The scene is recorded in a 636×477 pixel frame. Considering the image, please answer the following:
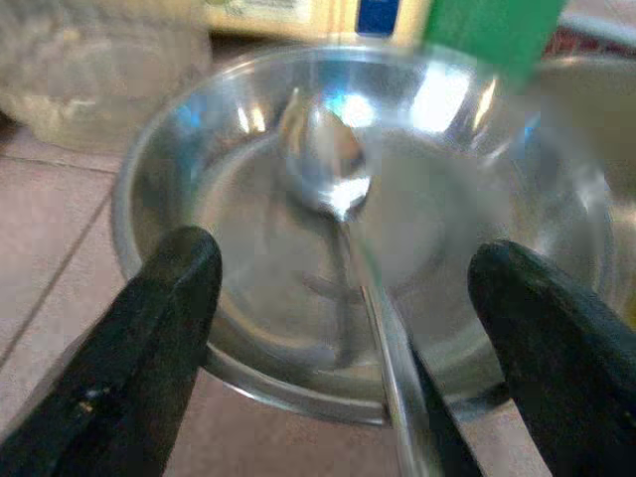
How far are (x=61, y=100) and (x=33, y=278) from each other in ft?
0.248

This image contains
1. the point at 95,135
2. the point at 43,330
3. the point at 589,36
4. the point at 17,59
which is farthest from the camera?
the point at 589,36

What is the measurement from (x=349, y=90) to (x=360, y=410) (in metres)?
0.142

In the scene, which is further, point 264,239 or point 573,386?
point 264,239

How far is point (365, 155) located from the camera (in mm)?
176

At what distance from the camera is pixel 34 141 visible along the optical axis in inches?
7.19

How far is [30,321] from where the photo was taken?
0.133m

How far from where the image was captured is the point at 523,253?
8.8cm

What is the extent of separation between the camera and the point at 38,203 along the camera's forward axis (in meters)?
0.164

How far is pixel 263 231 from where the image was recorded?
0.151 metres

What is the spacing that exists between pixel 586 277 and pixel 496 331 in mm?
60

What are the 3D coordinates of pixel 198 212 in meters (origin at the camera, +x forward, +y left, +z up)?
(0.150, 0.046, 0.010)

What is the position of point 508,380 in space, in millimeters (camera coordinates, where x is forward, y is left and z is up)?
(85, -40, -30)

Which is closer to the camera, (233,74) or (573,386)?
(573,386)

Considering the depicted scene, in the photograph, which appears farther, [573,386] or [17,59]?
[17,59]

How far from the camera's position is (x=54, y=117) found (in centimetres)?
17.0

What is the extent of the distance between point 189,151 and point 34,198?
7.3 cm

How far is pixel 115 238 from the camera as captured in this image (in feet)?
0.363

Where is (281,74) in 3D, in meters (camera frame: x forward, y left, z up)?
(0.170, 0.017, 0.070)

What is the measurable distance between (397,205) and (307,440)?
0.095 meters

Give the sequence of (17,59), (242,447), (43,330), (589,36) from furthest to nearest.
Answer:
(589,36), (17,59), (43,330), (242,447)

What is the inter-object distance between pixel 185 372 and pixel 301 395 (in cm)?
2.7

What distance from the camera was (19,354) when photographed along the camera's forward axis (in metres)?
0.126
